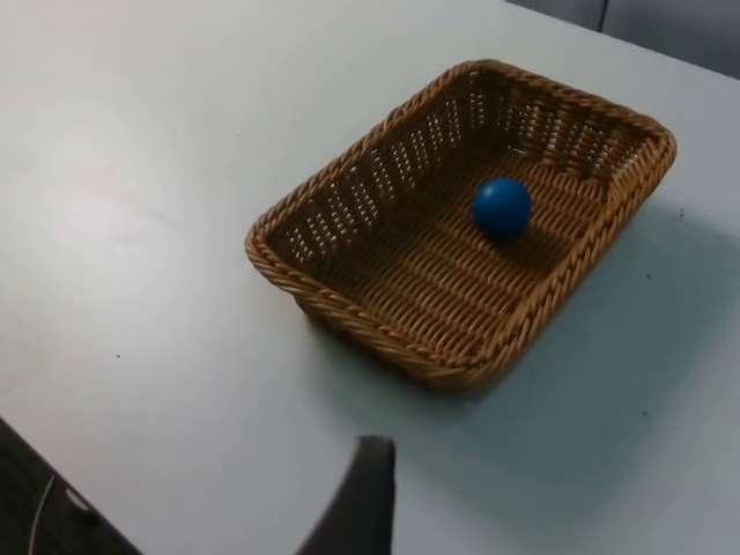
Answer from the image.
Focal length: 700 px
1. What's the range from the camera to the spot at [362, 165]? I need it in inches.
20.9
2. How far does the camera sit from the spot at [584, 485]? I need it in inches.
16.2
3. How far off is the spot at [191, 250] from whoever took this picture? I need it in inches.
21.7
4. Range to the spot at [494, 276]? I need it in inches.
20.2
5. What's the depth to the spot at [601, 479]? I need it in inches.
16.3
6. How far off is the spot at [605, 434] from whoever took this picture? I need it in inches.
17.1
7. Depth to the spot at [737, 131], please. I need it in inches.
25.2
